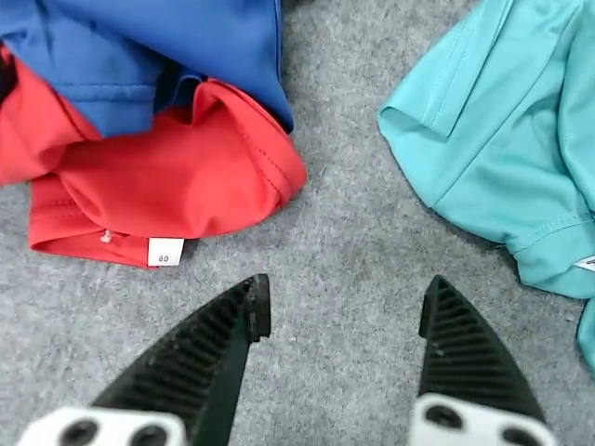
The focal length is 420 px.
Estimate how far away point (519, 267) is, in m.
0.22
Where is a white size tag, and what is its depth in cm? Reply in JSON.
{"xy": [164, 252], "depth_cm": 20.2}
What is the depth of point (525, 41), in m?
0.22
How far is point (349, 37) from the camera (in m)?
0.22
